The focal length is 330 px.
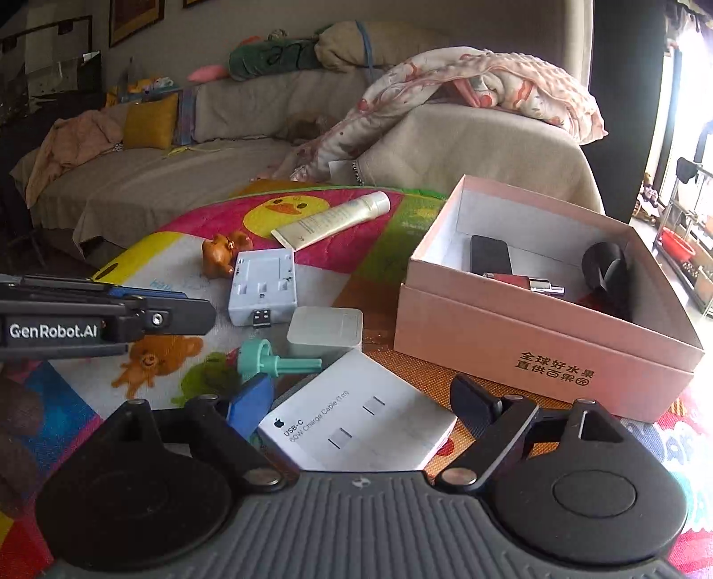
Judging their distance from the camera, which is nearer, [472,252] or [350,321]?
[350,321]

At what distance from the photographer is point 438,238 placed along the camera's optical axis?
0.24 meters

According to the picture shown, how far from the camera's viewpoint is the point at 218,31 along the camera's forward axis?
109.5 centimetres

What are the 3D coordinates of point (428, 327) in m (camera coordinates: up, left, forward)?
(-0.015, -0.038, 0.185)

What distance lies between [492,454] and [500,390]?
0.438ft

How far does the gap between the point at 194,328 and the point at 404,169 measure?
0.38 metres

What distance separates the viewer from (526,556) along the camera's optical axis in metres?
0.03

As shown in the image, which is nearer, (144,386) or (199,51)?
(144,386)

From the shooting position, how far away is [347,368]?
164mm

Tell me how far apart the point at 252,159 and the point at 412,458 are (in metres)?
0.91

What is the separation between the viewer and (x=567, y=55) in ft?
1.52

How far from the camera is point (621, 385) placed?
0.15 meters

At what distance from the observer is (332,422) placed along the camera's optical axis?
14.0 cm

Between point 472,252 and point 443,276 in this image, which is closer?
point 443,276

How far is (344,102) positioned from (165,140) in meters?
0.86

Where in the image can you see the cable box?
[357,414]

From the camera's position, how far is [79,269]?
3.623ft

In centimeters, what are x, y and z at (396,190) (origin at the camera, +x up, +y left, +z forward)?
(15.2, -5.0, 44.1)
